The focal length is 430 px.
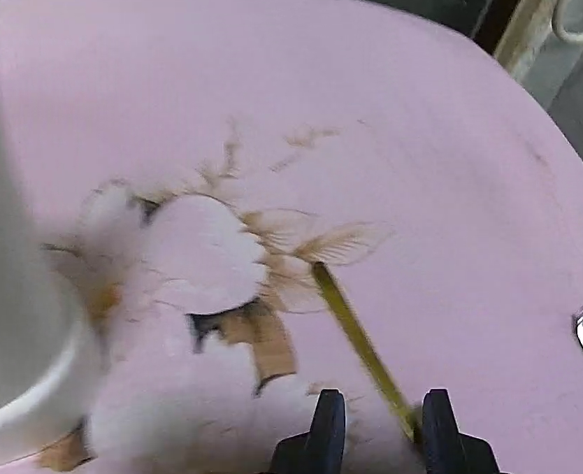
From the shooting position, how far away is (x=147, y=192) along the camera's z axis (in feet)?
0.543

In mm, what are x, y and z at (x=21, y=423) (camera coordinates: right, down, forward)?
(-74, 44, 89)

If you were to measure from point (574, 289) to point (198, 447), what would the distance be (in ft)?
0.541

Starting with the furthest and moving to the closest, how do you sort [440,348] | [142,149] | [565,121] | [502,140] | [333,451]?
[565,121] > [502,140] > [142,149] > [440,348] > [333,451]

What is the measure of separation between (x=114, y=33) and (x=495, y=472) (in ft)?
0.987

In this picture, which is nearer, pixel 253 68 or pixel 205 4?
pixel 253 68

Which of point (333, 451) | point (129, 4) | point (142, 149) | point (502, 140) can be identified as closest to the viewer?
point (333, 451)

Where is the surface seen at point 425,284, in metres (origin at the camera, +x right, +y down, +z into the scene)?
(0.050, 0.017, 0.154)

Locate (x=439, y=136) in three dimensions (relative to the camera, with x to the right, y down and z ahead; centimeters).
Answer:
(7.7, -5.6, 21.8)

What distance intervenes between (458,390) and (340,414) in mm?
52

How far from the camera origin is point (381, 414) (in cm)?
12.1

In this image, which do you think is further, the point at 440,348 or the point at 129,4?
the point at 129,4

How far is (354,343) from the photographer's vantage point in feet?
0.448

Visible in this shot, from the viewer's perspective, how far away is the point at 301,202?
6.79 inches

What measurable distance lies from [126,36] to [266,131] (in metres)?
0.135

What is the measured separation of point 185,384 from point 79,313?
0.038 meters

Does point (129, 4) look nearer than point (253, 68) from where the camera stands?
No

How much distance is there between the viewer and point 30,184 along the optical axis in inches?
6.40

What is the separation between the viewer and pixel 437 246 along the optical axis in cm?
16.6

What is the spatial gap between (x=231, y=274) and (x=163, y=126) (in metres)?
0.088

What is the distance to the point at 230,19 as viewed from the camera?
0.276m

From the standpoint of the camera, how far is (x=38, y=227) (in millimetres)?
150

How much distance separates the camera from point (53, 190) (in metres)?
0.162
